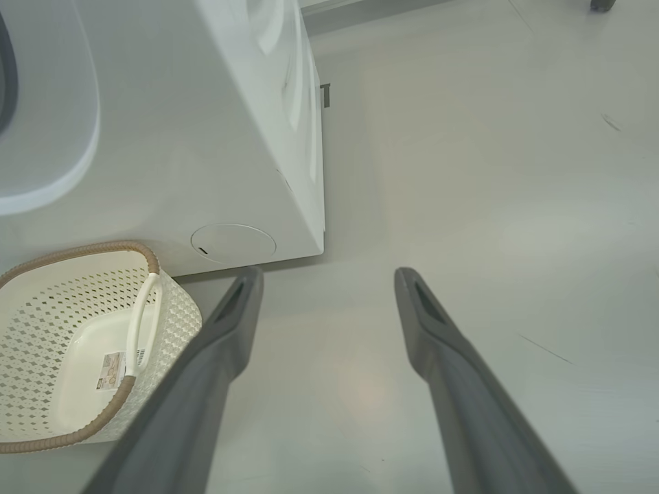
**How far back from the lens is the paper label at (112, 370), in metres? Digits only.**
0.471

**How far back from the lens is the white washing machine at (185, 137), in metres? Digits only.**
0.281

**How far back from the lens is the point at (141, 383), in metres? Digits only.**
0.319

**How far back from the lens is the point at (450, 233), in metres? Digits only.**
0.484

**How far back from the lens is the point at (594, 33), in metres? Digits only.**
0.649

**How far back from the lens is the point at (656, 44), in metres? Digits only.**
0.600

